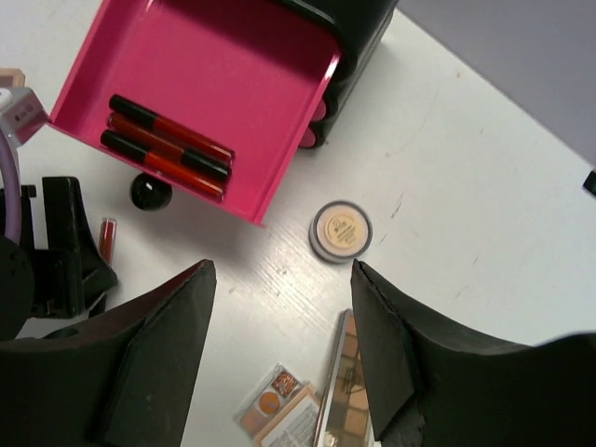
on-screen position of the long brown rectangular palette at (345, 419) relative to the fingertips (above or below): Below.
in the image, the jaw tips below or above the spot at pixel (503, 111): Below.
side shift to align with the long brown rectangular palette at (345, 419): 48 mm to the right.
